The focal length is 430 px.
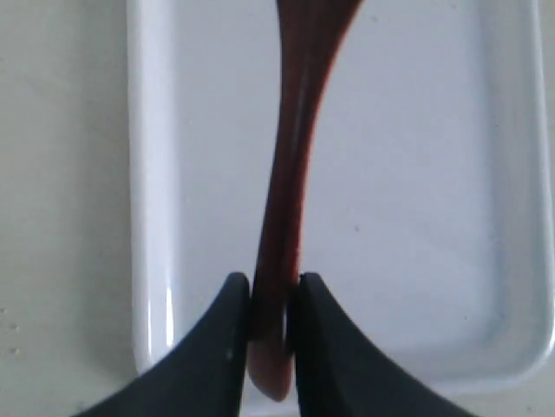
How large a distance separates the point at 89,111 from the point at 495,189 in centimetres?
19.7

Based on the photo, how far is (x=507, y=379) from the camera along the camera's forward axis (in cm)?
21.1

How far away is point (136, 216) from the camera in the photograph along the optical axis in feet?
0.607

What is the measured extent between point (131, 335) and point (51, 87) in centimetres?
11.4

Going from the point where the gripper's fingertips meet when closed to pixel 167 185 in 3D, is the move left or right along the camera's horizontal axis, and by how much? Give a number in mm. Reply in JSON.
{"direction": "left", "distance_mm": 47}

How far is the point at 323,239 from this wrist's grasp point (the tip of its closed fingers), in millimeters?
85

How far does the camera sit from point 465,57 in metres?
0.217

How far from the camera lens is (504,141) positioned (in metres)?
0.216

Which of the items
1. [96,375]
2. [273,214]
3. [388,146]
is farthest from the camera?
[388,146]

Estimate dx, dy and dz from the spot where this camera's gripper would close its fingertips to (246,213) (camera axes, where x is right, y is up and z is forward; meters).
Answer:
(-0.013, 0.021, 0.076)

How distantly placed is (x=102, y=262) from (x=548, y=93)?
233 millimetres

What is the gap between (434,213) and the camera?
8.28 inches

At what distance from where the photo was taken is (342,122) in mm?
205

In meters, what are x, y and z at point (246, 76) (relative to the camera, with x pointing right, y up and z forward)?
(-0.013, 0.053, 0.199)

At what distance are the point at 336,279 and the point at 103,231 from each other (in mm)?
107

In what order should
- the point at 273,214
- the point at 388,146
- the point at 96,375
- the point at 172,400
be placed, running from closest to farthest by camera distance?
the point at 172,400 → the point at 273,214 → the point at 96,375 → the point at 388,146

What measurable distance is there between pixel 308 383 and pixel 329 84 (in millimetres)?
147

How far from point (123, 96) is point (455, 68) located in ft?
0.528

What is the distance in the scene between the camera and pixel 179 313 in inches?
7.44

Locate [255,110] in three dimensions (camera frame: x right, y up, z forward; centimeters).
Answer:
(-0.9, 3.7, 19.9)

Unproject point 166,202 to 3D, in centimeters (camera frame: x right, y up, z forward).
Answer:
(-4.8, -0.5, 18.9)

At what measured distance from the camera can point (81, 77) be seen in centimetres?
19.0

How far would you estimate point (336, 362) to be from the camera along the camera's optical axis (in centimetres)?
7.5

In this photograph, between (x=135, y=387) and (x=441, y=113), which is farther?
(x=441, y=113)

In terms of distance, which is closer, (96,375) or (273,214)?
(273,214)

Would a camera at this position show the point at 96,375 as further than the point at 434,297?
No

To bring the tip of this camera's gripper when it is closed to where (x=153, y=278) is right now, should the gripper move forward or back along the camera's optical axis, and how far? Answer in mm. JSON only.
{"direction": "forward", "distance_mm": 65}
